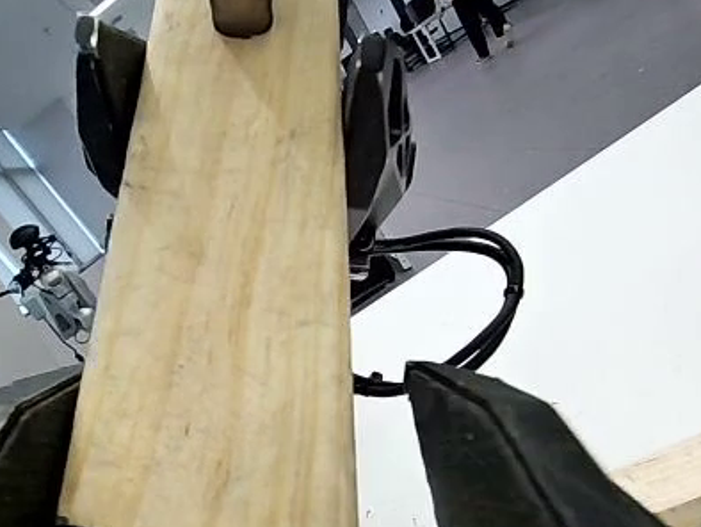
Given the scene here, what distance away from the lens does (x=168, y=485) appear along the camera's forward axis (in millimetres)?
68

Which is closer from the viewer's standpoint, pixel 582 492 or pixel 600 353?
pixel 582 492

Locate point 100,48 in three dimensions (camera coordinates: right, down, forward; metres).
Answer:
(-0.051, -0.043, 0.110)

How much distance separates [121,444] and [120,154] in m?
0.071

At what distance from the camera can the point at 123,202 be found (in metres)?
0.096

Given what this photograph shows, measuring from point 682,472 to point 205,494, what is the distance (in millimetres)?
276

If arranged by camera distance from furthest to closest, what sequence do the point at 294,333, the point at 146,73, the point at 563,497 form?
the point at 146,73 → the point at 294,333 → the point at 563,497

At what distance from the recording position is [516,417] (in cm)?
7.3

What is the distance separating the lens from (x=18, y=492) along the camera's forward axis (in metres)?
0.058

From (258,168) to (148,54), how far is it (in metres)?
0.040

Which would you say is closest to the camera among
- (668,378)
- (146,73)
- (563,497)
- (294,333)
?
(563,497)

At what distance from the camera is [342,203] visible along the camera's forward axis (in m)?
0.101

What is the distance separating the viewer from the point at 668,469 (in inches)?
10.92

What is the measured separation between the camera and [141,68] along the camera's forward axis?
0.121 metres

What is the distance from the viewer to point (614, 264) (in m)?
0.501

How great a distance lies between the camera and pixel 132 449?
7.0cm

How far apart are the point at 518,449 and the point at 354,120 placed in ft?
0.301

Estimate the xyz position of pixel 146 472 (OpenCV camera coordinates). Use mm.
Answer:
(-28, 29, 69)

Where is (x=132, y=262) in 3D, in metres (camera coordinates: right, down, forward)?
(-0.037, 0.000, 0.089)

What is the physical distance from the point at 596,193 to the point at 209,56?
59.4 cm

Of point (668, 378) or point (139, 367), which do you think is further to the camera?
point (668, 378)

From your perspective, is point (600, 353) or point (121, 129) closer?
point (121, 129)

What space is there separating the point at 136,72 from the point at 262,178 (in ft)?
0.146
